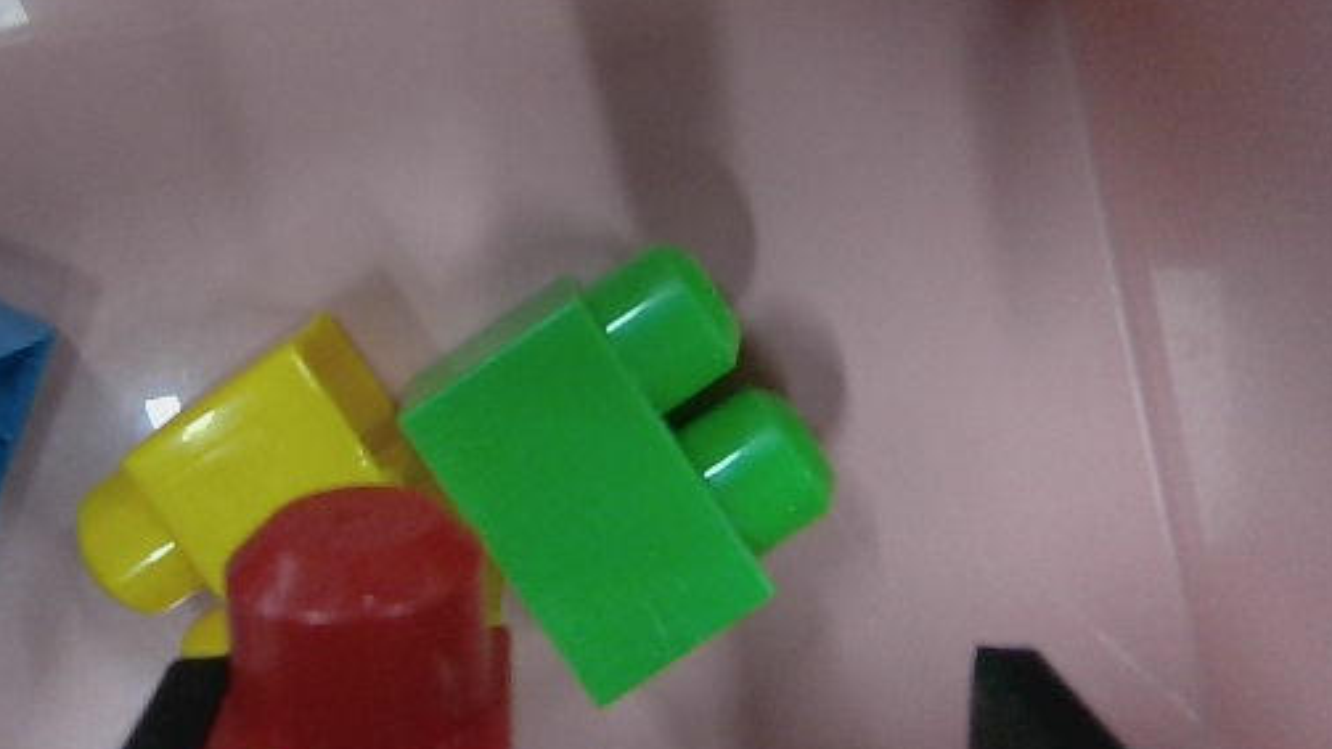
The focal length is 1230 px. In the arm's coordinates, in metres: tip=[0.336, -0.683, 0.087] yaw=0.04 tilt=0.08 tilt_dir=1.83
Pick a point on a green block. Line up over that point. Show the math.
Green block: at (626, 522)
Going straight down, the gripper lands at: (580, 560)
Offset right in the image: about 0.007 m
Offset up in the image: about 0.007 m
Image right, in the arm's axes = (cos(yaw), sin(yaw)) = (cos(0.04), sin(0.04)) = (0.999, 0.040)
Image up, in the arm's axes = (-sin(yaw), cos(yaw)) = (-0.040, 0.999)
Move = offset right * image right + offset up * image up = 0.007 * (0.999, 0.040) + 0.007 * (-0.040, 0.999) = (0.007, 0.007) m
New position = tip + move = (0.336, -0.683) + (0.007, 0.007) = (0.343, -0.676) m
Distance to move = sqrt(0.007^2 + 0.007^2) = 0.010 m
Already lined up (within 0.02 m)? 0.010 < 0.02, so yes
